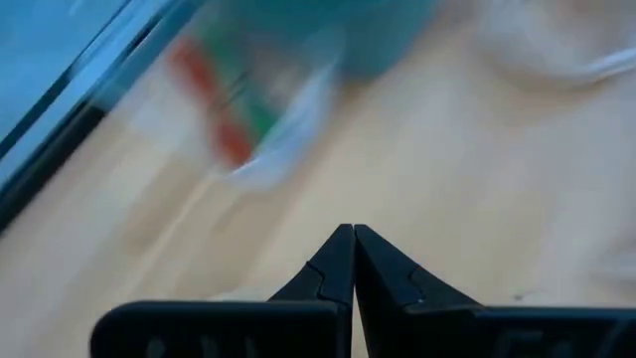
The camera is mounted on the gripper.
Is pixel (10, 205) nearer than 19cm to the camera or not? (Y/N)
N
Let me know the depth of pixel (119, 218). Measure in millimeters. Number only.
314
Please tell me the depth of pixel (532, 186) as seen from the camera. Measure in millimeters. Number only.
290
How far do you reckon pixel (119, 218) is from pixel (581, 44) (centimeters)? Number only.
50.1
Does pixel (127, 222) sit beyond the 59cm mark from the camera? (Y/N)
N
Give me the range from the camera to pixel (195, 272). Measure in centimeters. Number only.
29.2
